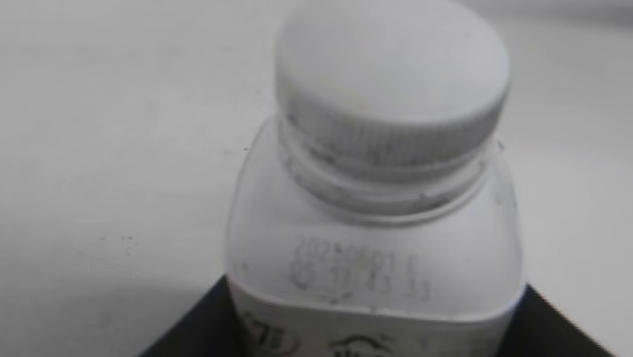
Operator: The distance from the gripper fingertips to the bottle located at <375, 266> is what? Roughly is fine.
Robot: Approximately 4 cm.
